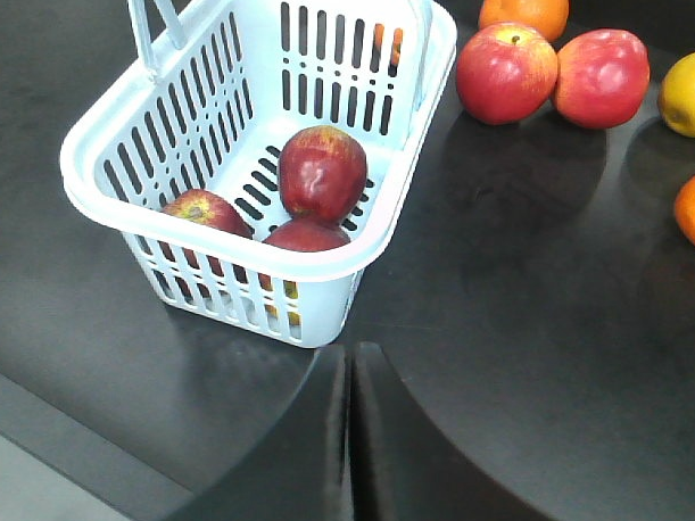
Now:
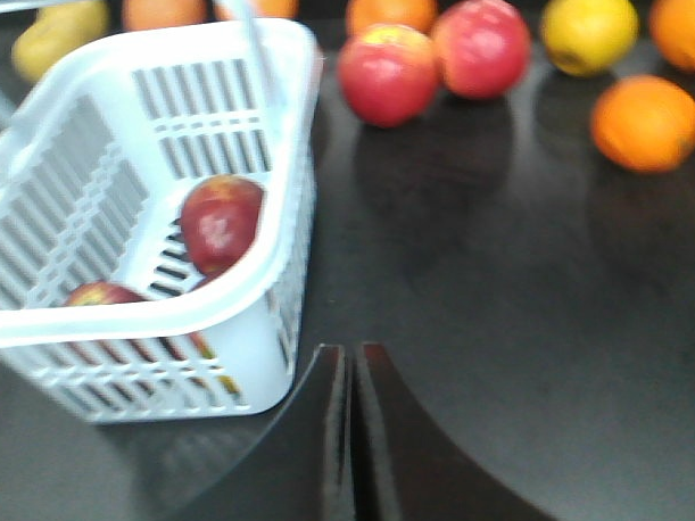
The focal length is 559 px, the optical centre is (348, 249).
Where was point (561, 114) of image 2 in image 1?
[652, 169]
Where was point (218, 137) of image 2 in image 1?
[333, 86]
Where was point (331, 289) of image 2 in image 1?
[393, 262]
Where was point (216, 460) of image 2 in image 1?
[258, 375]
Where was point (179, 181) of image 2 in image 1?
[283, 111]
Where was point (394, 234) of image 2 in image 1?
[462, 231]
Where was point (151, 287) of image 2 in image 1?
[238, 200]
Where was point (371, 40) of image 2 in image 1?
[500, 37]
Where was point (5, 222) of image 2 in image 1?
[145, 117]
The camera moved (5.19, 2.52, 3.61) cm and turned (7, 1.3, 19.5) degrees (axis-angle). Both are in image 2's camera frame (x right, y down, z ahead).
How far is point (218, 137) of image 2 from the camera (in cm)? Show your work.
Match in image 1: (333, 86)
Lens distortion: small
Without the rotation = (333, 86) rotated by (-7, -1.3, -19.5) degrees = (280, 172)
Parallax in x = 280 - 218 = 62 px
Pixels from centre = 280 - 348 = -68 px
Depth = (focal length · move right - pixels from centre · move ahead) / parallax = (559 · 5.19 - (-68) · 3.61) / 62 = (2901.21 - (-245.48)) / 62 = 3146.69 / 62 = 50.8 cm
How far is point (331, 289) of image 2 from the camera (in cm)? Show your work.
Match in image 1: (393, 262)
Lens distortion: small
Without the rotation = (393, 262) rotated by (-7, -1.3, -19.5) degrees = (394, 316)
Parallax in x = 394 - 331 = 63 px
Pixels from centre = 394 - 348 = 46 px
Depth = (focal length · move right - pixels from centre · move ahead) / parallax = (559 · 5.19 - 46 · 3.61) / 63 = (2901.21 - 166.06) / 63 = 2735.15 / 63 = 43.4 cm
